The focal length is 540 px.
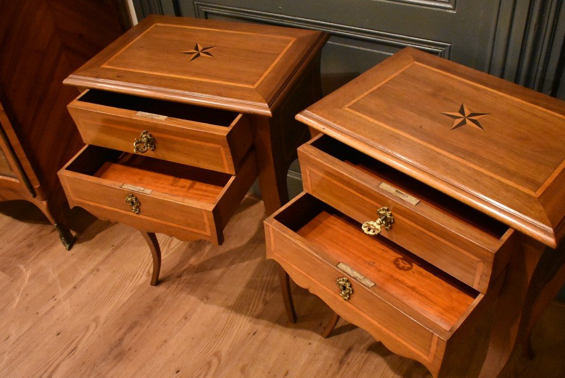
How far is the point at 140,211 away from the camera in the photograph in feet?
4.06

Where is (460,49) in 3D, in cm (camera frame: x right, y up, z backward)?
(42, 33, -127)

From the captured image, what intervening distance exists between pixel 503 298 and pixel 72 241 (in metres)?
1.40

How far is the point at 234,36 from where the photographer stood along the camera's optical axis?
53.9 inches

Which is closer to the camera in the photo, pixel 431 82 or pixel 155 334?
pixel 431 82

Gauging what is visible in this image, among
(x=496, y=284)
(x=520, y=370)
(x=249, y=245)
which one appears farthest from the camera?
(x=249, y=245)

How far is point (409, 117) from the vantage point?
3.37ft

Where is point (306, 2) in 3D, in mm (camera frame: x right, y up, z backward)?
(63, 492, -1435)

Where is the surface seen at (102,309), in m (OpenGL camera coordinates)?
(-0.52, -0.35, -1.60)

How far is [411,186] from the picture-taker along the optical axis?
3.62 ft

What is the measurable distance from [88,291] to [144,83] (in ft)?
2.45

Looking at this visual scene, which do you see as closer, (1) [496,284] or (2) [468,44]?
(1) [496,284]

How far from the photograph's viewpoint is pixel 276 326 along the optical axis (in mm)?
1502

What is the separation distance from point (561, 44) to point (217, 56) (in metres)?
0.76

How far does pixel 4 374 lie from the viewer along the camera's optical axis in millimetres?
1462

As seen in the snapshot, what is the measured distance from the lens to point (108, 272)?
1713 mm

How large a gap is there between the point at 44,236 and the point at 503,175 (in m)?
1.54

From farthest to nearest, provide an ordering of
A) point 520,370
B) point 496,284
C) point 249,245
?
point 249,245, point 520,370, point 496,284

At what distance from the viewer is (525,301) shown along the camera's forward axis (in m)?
0.94

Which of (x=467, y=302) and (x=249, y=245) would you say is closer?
(x=467, y=302)

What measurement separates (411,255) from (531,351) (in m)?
0.52

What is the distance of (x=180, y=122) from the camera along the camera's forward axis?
1151 mm

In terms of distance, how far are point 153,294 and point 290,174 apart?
0.57m
